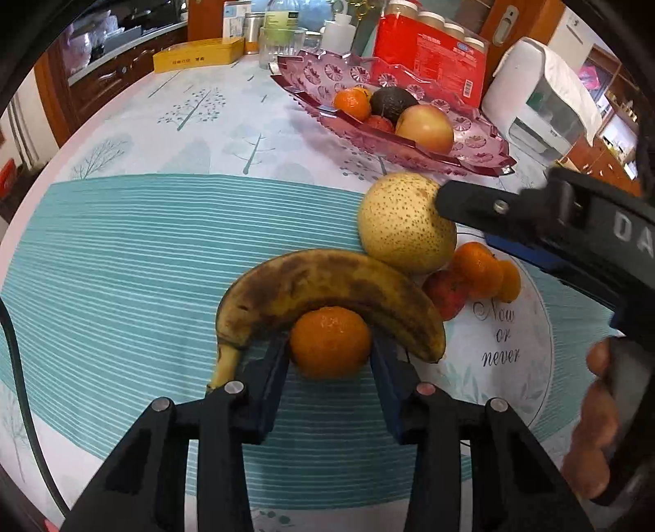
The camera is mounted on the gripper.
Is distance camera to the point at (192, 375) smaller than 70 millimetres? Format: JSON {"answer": false}
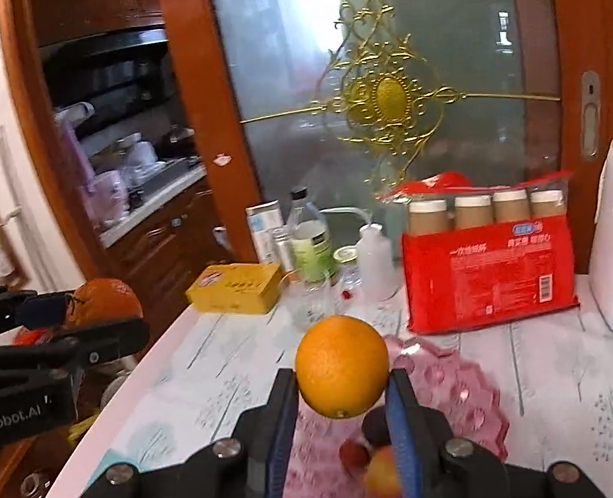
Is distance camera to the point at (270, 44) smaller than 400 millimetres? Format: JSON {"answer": false}
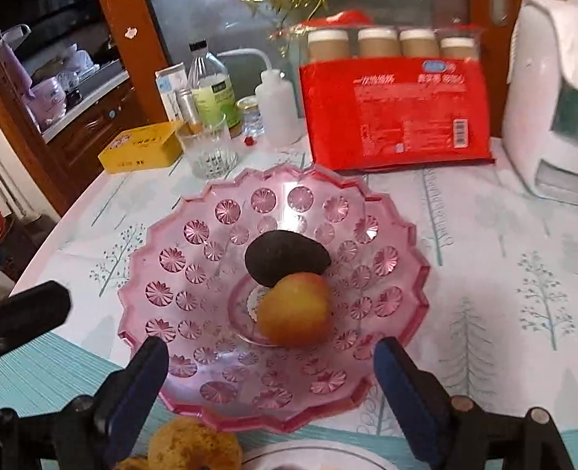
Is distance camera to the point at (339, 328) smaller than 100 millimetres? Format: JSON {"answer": false}
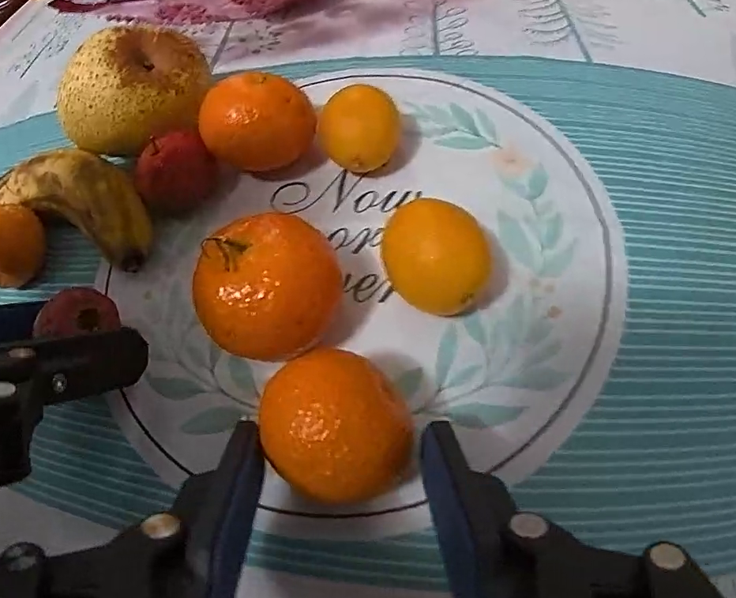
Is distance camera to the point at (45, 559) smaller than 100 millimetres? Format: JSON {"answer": true}
